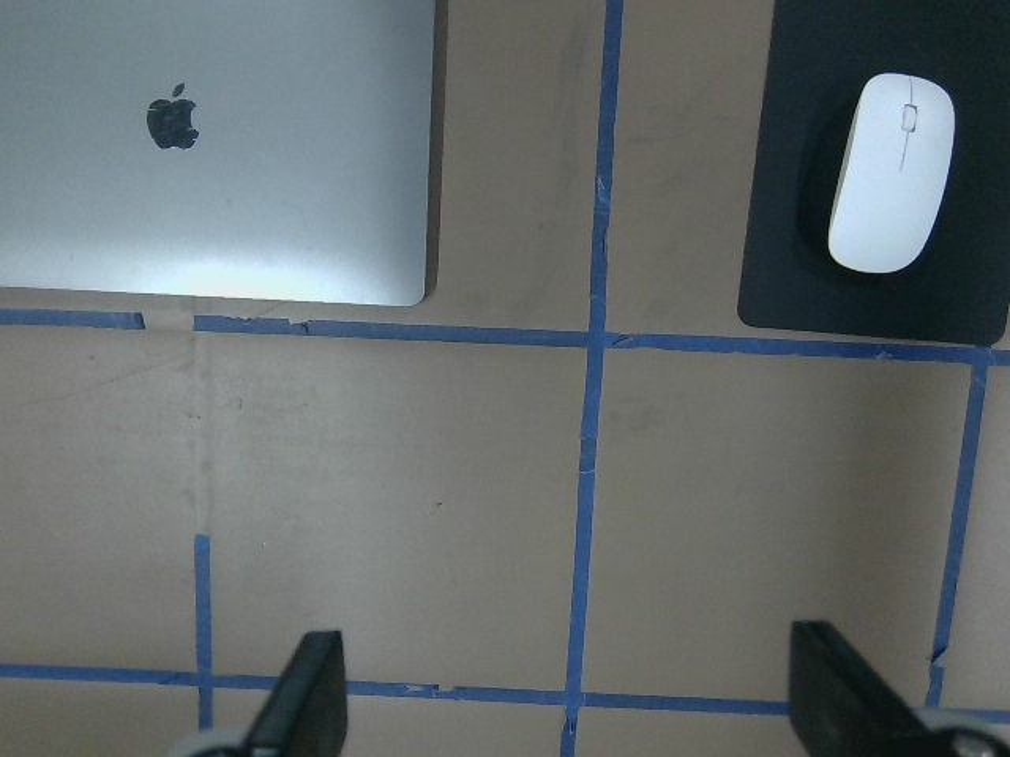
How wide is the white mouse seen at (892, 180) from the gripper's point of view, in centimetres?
6 centimetres or so.

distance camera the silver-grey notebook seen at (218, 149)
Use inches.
17 inches, roughly.

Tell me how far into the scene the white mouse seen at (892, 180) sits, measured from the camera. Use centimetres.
Approximately 41 centimetres.

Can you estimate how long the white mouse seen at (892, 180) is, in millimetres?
Probably 111 millimetres.

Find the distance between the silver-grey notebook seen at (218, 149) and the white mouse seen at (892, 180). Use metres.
About 0.39 metres.

